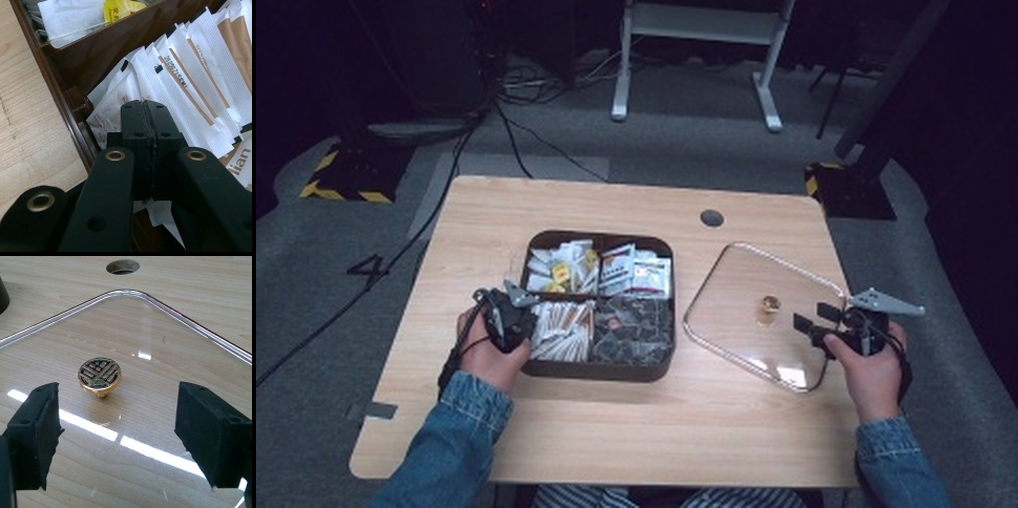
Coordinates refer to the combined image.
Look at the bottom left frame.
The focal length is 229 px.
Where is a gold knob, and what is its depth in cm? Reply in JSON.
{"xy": [100, 375], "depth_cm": 17.1}
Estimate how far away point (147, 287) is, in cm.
29.6
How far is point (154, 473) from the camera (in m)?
0.150
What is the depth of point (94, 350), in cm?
23.1
